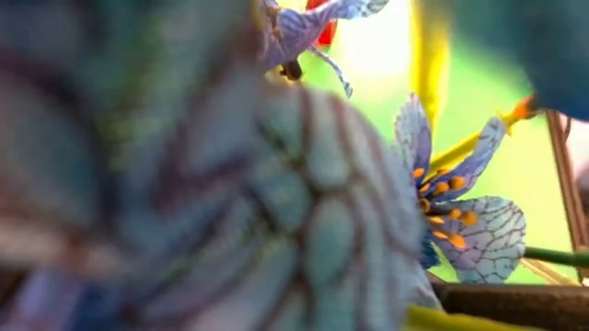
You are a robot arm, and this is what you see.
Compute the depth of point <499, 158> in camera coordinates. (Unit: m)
It's roughly 0.428 metres from the lens.

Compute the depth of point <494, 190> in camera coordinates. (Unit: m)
It's roughly 0.412 metres from the lens.

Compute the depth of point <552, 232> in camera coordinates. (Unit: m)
It's roughly 0.395 metres from the lens.

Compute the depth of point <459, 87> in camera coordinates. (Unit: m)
It's roughly 0.474 metres from the lens.

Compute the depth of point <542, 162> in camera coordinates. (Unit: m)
It's roughly 0.428 metres from the lens.

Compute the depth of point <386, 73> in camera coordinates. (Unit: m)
It's roughly 0.474 metres from the lens.

